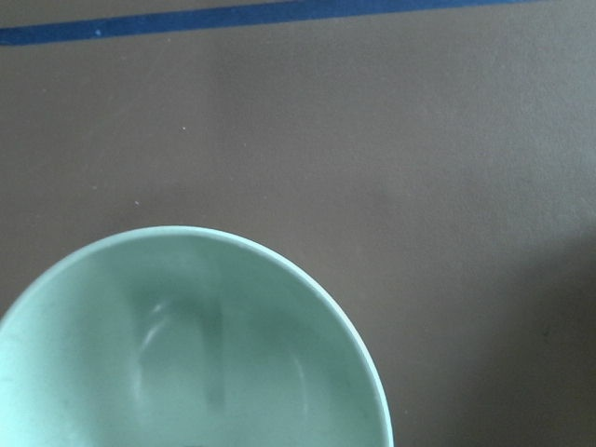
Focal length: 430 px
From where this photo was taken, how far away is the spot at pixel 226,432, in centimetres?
17.8 cm
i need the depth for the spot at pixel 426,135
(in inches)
7.4 in
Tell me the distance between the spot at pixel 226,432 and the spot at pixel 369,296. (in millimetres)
82 mm
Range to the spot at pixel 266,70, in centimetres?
19.8 cm
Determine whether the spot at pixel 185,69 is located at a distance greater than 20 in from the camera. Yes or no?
no
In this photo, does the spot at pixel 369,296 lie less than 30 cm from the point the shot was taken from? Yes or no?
yes
